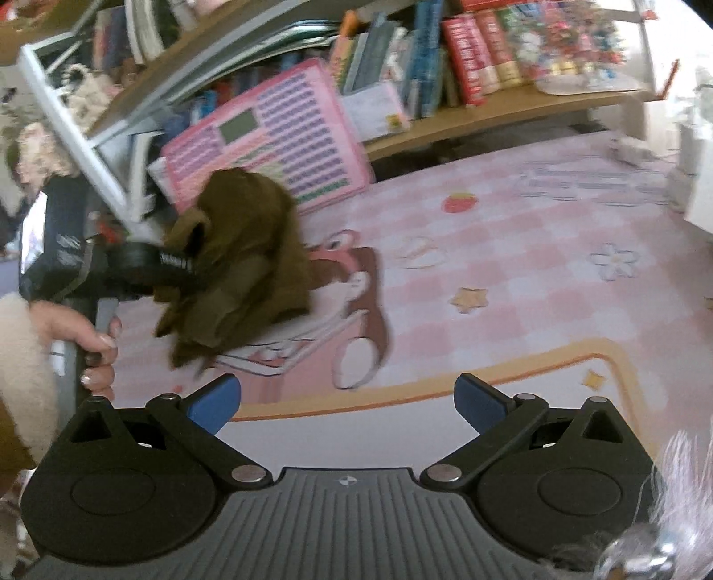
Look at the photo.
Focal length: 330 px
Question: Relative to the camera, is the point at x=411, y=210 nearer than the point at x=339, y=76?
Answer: Yes.

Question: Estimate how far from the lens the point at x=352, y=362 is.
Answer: 25 centimetres.

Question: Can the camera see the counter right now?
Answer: Yes.

